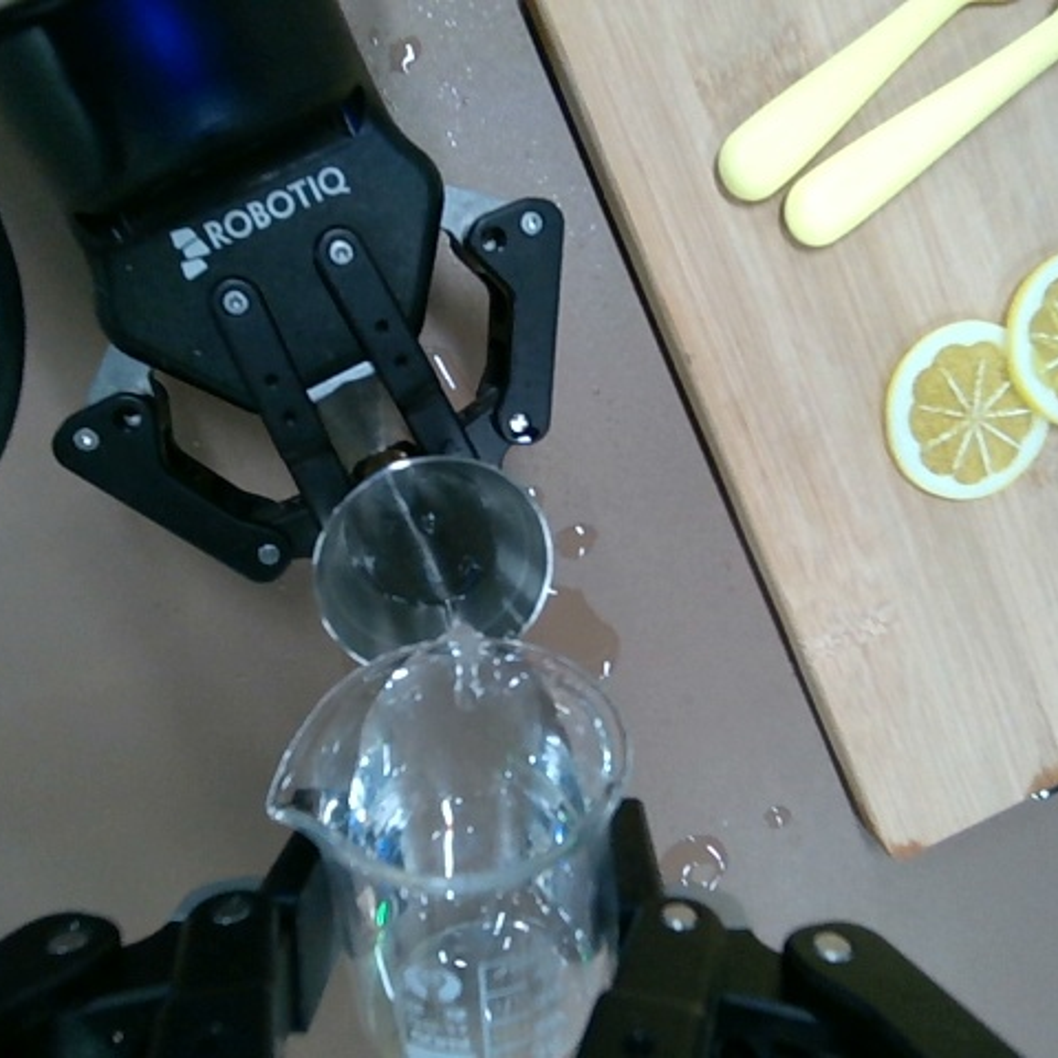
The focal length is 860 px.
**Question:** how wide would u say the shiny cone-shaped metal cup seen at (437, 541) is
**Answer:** Just about 4.4 cm.

